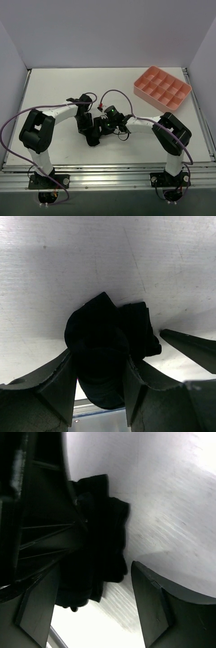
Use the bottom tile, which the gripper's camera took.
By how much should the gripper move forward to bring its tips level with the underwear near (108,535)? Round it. Estimated 0.02 metres.
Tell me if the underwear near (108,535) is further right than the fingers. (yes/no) yes
